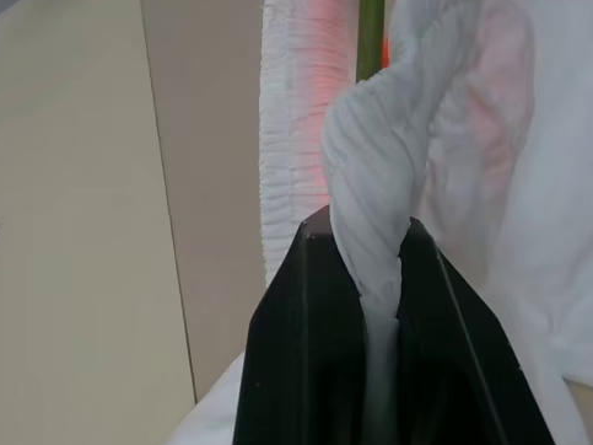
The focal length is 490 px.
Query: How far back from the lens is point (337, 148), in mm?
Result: 69
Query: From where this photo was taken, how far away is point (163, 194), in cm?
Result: 35
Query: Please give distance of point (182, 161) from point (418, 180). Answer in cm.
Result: 31
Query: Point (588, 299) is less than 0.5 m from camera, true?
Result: yes
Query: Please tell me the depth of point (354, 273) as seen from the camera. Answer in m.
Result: 0.07
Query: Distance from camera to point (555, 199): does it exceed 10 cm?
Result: yes
